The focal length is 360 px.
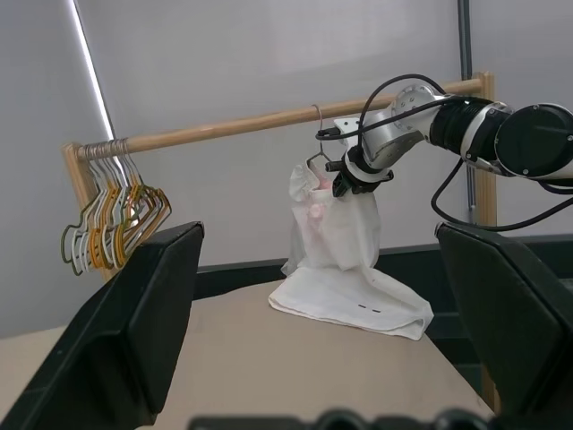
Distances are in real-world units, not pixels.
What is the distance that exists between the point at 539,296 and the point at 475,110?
33.4 cm

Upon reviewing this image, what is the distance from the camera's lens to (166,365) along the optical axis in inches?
2.93

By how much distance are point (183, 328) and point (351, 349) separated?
0.417 meters

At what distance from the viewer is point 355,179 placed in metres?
0.506

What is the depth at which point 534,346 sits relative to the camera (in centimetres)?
6.5

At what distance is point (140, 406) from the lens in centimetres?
7.0

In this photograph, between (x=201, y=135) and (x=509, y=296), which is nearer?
(x=509, y=296)

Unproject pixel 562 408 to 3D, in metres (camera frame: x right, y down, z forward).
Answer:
(0.049, 0.033, 0.060)

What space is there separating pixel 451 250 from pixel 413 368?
36.5cm

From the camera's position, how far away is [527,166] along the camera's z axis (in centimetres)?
29.9

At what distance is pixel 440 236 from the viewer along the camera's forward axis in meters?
0.101

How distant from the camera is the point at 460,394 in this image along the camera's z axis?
1.156 feet

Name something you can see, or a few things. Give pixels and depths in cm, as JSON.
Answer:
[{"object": "white shorts", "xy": [338, 224], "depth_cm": 59.7}, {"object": "wooden rail", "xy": [233, 124], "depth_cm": 59.5}]

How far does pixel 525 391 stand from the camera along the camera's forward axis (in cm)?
6.7

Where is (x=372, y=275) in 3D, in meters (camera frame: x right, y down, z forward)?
(0.144, 0.094, 0.571)

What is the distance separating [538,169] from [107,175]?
0.629 metres

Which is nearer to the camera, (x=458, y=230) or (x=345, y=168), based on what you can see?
(x=458, y=230)

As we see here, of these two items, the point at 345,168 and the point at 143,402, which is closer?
the point at 143,402
